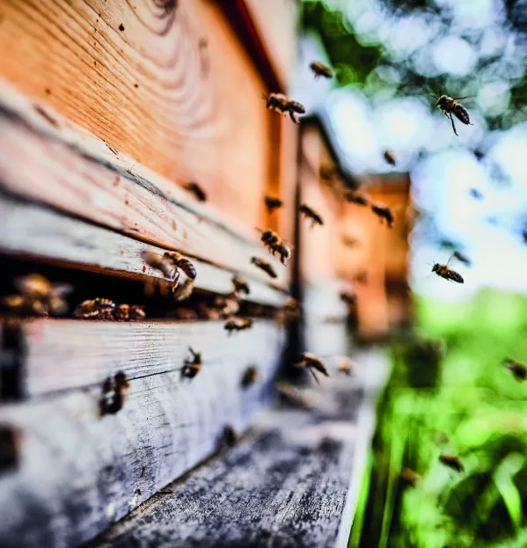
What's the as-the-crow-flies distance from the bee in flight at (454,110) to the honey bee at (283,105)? ~5.1 cm
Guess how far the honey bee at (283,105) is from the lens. ~17.2 cm
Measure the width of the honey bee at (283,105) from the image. ~0.5 cm
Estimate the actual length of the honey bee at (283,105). ~1.3 cm
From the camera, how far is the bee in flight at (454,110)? ~17.4 cm
